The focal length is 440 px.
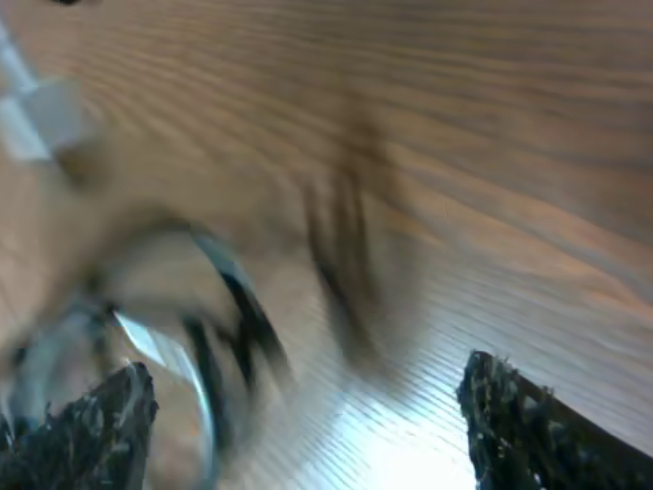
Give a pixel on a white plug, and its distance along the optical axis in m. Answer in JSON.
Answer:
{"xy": [41, 116], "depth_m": 0.497}

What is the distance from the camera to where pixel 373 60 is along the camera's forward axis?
246 mm

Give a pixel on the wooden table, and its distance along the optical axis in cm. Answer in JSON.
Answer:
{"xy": [546, 150], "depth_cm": 19.3}

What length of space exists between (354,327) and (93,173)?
321mm

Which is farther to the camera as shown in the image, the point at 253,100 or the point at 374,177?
the point at 253,100

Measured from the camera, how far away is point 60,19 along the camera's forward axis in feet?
1.620

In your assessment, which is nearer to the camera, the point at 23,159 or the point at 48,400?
the point at 48,400

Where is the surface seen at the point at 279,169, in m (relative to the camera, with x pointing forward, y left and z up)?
(0.277, 0.030, 0.048)

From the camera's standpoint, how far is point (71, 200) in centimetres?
43.5

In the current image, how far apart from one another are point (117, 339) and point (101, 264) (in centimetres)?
7.4

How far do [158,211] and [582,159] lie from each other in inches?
11.34

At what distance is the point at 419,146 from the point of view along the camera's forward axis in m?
0.226

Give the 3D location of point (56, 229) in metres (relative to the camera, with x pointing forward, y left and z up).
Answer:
(0.447, 0.287, 0.017)

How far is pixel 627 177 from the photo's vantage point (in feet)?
0.579

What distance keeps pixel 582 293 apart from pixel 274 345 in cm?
16.4

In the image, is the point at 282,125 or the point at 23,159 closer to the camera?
the point at 282,125

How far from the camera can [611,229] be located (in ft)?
0.583

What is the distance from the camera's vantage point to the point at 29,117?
20.37 inches

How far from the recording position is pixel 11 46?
0.579 m
